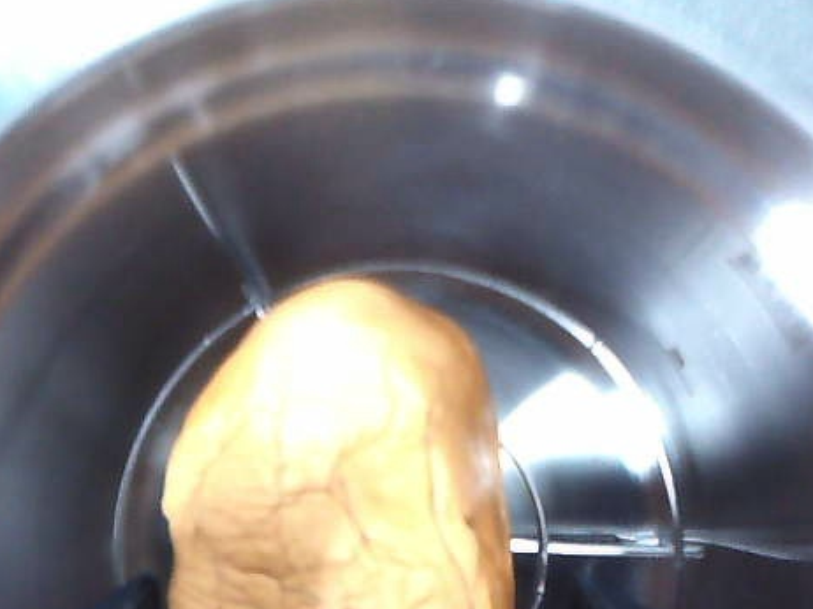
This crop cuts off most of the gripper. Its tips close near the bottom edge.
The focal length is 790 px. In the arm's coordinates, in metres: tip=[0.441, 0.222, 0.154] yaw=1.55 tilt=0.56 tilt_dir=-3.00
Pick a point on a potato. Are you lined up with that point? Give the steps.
Potato: pixel (335, 504)
Spot straight below the gripper: (368, 600)
Gap right in the image ≈ -0.002 m
Gap up in the image ≈ 0.014 m
Image right, in the arm's axes = (cos(yaw), sin(yaw)) = (cos(1.55), sin(1.55)) = (0.021, 1.000)
Image up, in the arm's axes = (-sin(yaw), cos(yaw)) = (-1.000, 0.021)
Move = gap right * image right + gap up * image up = -0.002 * (0.021, 1.000) + 0.014 * (-1.000, 0.021) = (-0.014, -0.002) m
Target = tip + move = (0.441, 0.222) + (-0.014, -0.002) = (0.427, 0.220) m
Length of the move = sqrt((-0.014)^2 + (-0.002)^2) = 0.014 m
Lined up (within 0.02 m)? 0.014 < 0.02, so yes
